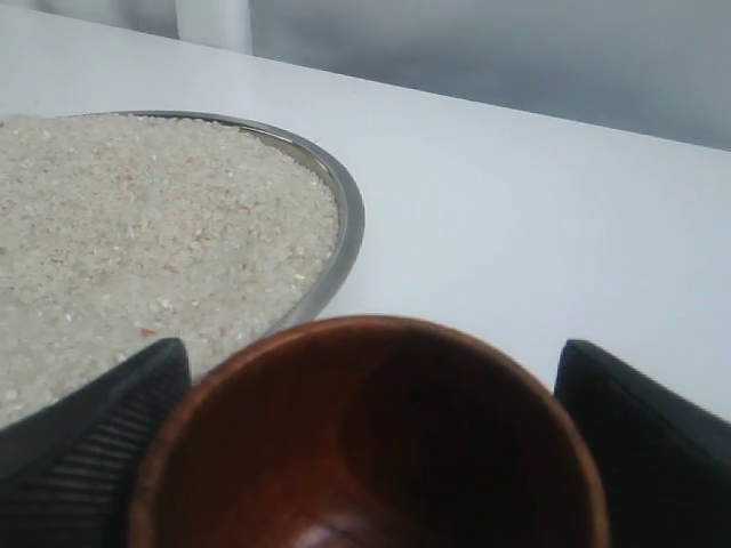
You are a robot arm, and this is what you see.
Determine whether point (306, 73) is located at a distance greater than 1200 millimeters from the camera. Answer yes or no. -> No.
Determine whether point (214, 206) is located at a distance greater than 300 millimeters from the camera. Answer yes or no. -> No.
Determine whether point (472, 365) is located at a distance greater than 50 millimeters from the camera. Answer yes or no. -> Yes.
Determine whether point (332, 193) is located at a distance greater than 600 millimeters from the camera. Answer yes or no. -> No.
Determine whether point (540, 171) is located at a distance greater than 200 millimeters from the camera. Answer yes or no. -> Yes.
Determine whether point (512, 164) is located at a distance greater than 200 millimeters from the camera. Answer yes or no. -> Yes.
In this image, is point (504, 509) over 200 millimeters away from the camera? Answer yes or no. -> No.
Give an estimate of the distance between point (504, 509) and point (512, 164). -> 272 millimeters.
